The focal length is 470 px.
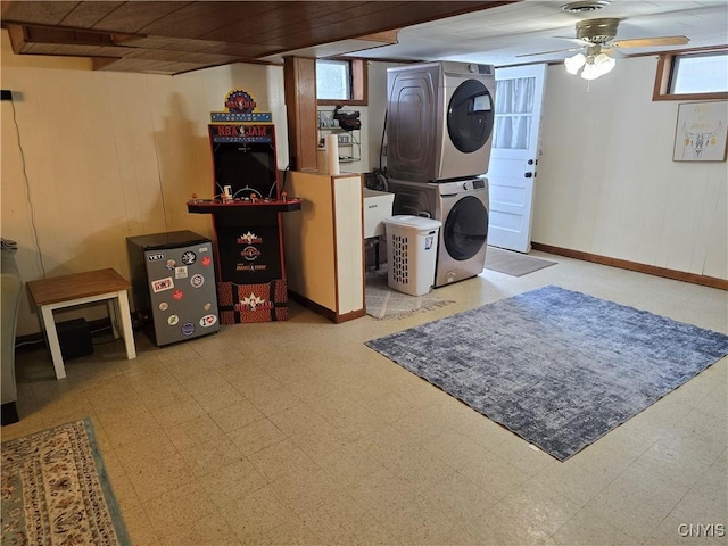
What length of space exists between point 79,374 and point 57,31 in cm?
198

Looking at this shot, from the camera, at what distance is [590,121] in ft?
16.9

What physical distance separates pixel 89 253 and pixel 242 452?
7.08 ft

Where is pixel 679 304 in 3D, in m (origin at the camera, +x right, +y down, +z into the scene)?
(2.75, 0.27, 4.13)

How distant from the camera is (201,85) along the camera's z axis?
150 inches

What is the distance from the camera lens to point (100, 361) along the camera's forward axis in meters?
3.18

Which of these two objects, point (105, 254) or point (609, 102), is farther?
point (609, 102)

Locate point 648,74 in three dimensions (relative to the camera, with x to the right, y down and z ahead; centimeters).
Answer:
(279, -194, 463)

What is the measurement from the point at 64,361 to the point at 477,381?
2701mm

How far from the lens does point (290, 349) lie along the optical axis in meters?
3.32

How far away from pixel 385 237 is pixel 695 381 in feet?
9.47

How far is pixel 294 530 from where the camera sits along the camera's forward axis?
185 cm

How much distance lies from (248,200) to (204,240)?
443 millimetres

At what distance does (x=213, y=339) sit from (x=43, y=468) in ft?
4.67

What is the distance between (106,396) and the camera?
277cm

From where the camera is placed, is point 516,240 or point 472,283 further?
point 516,240

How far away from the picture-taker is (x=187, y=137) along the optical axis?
3.79 m

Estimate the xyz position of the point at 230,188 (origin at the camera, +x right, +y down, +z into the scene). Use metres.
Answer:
(-1.01, -0.64, 3.58)

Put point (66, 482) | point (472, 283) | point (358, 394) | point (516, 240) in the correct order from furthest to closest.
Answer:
point (516, 240) > point (472, 283) > point (358, 394) > point (66, 482)

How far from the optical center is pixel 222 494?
2033mm

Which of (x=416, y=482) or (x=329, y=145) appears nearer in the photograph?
(x=416, y=482)

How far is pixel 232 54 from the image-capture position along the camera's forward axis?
2713mm

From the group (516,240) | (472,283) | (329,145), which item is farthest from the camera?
(516,240)
